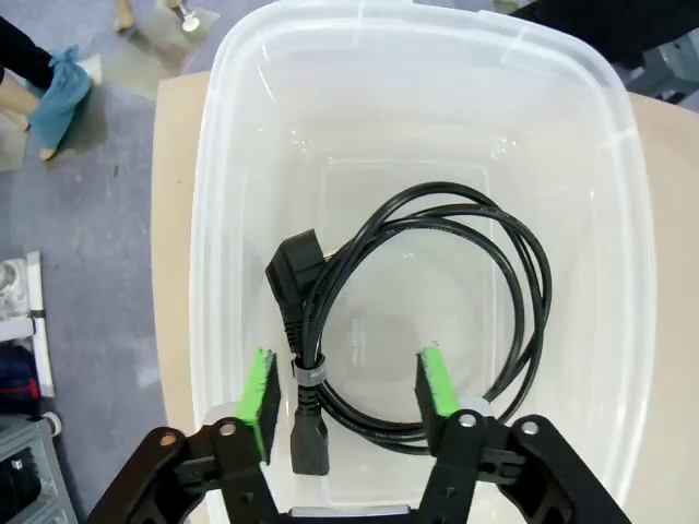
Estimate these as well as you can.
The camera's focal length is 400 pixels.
Can you tell how far the bin near (612, 218) is from the camera? Use a full sentence. The distance from the camera to the bin near (612, 218) comes out to 6.8 inches.
Tell which is farther away: the spot at (123, 489) or the spot at (383, 169). Use a full sentence. Between the spot at (123, 489) and the spot at (383, 169), the object deeper in the scene is the spot at (383, 169).
Find the distance between the spot at (383, 169) and the spot at (9, 173). Use a full sentence. The spot at (383, 169) and the spot at (9, 173) are 63.0 inches apart.
depth from camera for the spot at (576, 234)
Use a full sentence. In this image, the depth of the spot at (576, 234) is roughly 8.2 inches.
Report the point-to-point distance between the bin near (612, 218) and the spot at (483, 305). Use a full sentence. The straight-line distance between the bin near (612, 218) and the spot at (483, 305) is 4.5 inches.
Which of these two is further from the camera: the spot at (483, 305), the spot at (9, 173)? Use a full sentence. Comparing the spot at (483, 305) with the spot at (9, 173), the object at greater depth is the spot at (9, 173).
Tell me which of the spot at (315, 121) and the spot at (92, 480) is more distant from the lens. Use a full sentence. Of the spot at (315, 121) and the spot at (92, 480), the camera is farther from the spot at (92, 480).
